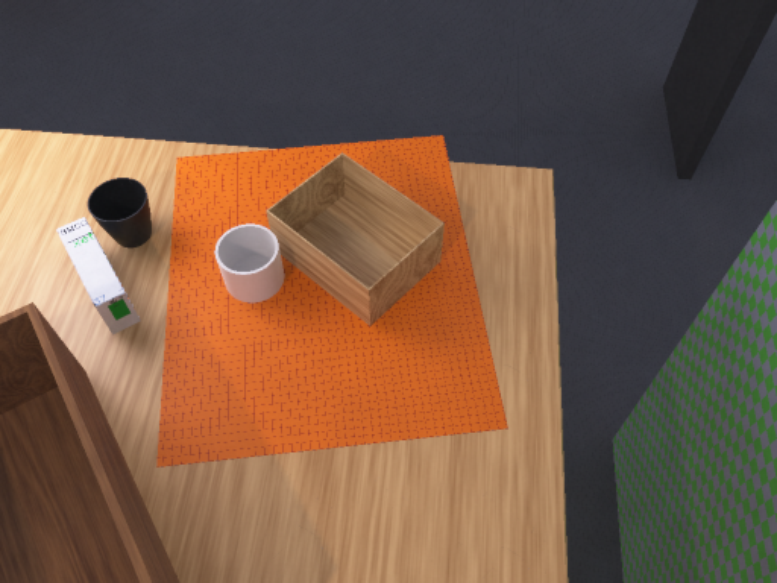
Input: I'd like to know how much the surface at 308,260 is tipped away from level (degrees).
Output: 90 degrees
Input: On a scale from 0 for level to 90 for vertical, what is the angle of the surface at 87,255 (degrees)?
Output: 0 degrees
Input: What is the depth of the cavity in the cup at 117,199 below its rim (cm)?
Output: 5.5 cm
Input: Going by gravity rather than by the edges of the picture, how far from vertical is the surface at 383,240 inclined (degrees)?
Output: 90 degrees
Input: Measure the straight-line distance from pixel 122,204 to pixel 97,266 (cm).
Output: 11.3 cm
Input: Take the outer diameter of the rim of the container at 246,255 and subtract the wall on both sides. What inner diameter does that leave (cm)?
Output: 6.0 cm
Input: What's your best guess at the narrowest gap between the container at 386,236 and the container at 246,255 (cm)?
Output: 0.8 cm
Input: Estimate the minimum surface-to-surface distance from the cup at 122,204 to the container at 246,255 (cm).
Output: 9.4 cm
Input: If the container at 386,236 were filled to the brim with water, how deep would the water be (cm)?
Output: 6.7 cm
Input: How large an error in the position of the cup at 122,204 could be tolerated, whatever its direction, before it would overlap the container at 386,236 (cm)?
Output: 13.4 cm
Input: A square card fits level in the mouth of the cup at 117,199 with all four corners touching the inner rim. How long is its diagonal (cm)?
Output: 6.0 cm
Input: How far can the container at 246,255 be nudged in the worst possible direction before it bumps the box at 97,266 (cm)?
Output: 9.5 cm
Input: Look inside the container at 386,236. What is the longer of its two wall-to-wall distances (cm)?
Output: 14.6 cm
